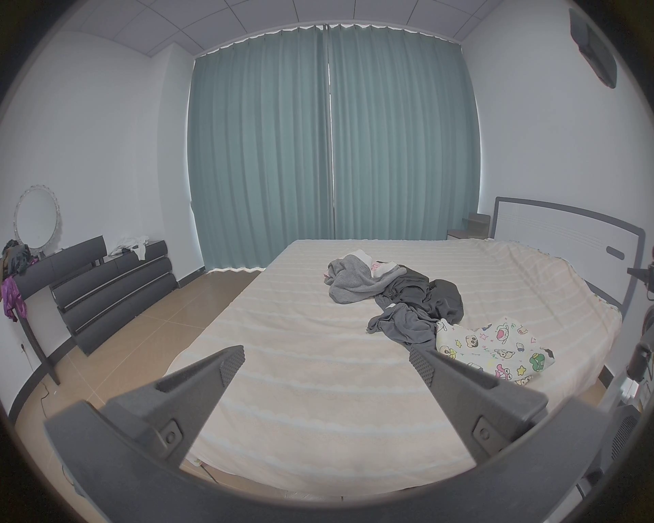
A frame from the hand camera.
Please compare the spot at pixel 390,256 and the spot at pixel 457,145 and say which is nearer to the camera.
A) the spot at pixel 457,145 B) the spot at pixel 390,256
B
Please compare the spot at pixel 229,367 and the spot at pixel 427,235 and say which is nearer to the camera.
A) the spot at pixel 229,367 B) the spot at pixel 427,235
A
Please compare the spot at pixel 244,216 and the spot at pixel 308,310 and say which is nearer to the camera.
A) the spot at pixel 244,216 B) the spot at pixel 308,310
B
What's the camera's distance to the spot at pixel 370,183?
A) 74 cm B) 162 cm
B
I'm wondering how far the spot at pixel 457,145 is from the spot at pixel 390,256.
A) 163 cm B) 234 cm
A
